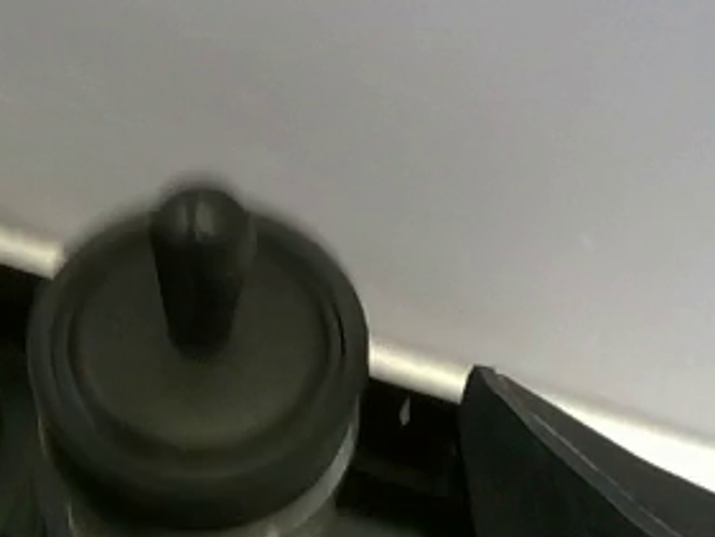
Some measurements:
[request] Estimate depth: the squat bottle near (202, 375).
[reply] It's roughly 17.2 centimetres from the lens.
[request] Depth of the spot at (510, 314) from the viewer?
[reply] About 28.5 centimetres from the camera.
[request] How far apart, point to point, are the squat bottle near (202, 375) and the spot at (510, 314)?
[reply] Straight line: 13.2 centimetres.
